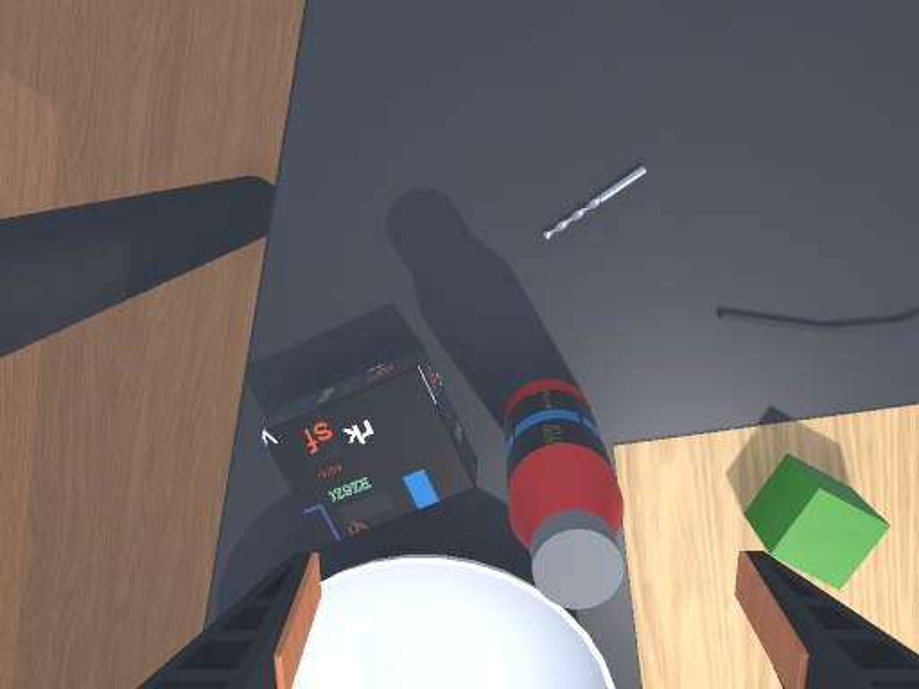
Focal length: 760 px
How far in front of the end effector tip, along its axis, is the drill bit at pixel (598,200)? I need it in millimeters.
About 205 mm along the axis.
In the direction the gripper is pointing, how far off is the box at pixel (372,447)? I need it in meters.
0.175 m or so.
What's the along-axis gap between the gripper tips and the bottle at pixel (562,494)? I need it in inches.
Something like 3.8 in.
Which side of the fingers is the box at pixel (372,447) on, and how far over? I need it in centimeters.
Maybe 5.9 cm to the left.
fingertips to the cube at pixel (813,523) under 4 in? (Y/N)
N
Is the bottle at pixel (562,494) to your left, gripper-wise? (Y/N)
N
